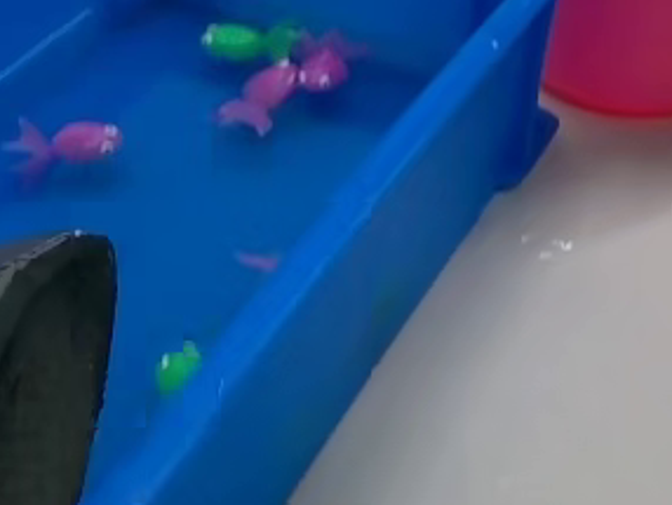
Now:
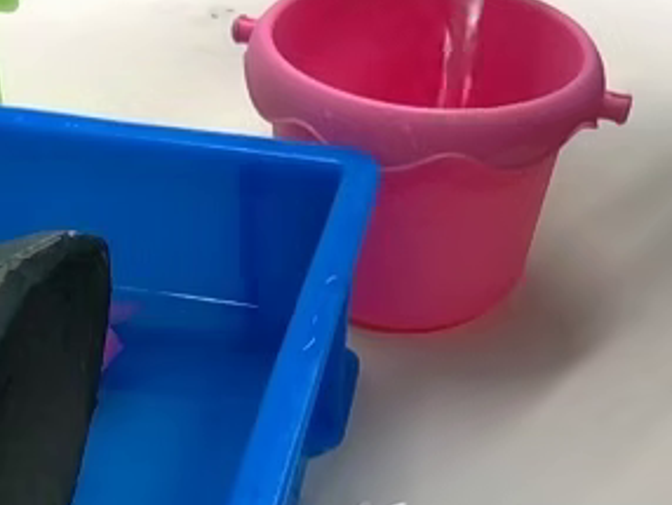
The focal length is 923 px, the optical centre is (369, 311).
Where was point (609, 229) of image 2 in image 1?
out of view
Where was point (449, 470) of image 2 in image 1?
[615, 225]
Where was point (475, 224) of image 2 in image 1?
out of view
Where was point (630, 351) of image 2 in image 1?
out of view
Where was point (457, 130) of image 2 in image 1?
out of view
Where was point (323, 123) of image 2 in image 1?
out of view
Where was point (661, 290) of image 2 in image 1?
out of view
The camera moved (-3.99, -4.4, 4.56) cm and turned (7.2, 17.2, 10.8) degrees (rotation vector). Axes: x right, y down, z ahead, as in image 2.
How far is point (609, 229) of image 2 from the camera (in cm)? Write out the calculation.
Match in image 1: out of view, so can't triangulate
Depth ≈ 38.5 cm
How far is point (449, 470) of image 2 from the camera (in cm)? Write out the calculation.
Match in image 1: (615, 225)
Lens distortion: small
Corrected for the turn = (615, 225) rotated by (-7.2, -17.2, -10.8) degrees = (324, 325)
Shift in y = 325 - 470 = -145 px
Pixels from centre = 325 - 311 = 14 px
Depth = (focal length × move down - pixels from centre × move ahead) / shift = (923 × (-4.4) - 14 × 4.56) / (-145) = (-4061.2 - 63.84) / (-145) = -4125.04 / (-145) = 28.4 cm
